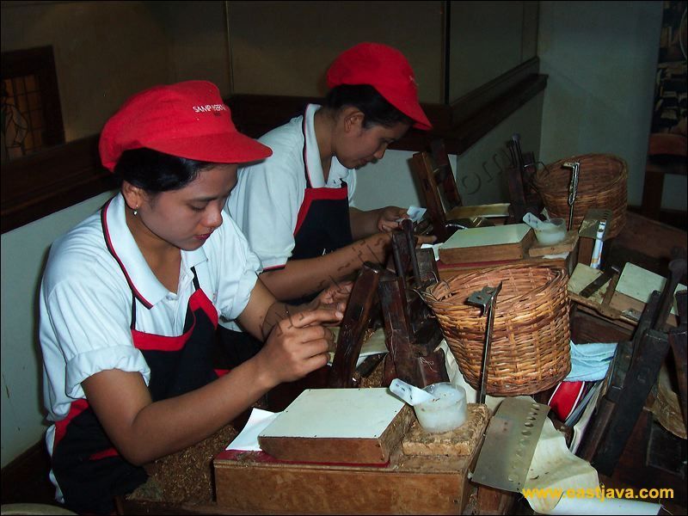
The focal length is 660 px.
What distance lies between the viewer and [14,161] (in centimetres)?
245

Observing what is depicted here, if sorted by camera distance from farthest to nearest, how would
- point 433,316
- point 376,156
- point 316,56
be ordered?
point 316,56, point 376,156, point 433,316

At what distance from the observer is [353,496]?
121 cm

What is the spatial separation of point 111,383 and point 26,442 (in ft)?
5.20

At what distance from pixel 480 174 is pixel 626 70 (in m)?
2.14

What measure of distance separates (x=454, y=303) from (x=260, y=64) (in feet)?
13.2

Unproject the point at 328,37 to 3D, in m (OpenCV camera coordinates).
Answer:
(-0.12, -1.76, 5.25)

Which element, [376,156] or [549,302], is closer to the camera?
[549,302]

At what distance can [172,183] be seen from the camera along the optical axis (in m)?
1.43

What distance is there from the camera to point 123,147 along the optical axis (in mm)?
1368

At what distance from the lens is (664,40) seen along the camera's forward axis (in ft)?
15.8

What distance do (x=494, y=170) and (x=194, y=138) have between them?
3195 millimetres

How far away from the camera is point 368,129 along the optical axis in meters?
2.24

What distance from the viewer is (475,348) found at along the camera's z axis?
148 cm

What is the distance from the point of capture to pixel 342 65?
218 cm

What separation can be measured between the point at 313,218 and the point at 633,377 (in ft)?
4.22

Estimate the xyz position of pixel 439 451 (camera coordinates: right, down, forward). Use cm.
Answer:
(18, 36, 121)

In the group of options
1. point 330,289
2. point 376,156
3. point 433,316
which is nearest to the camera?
point 433,316

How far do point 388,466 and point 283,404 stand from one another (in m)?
0.61

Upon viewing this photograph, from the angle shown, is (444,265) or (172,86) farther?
(444,265)

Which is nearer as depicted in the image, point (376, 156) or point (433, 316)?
point (433, 316)

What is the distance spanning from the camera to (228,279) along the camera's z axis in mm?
1854

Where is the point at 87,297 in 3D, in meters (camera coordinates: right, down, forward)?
(-0.55, 0.08, 1.41)
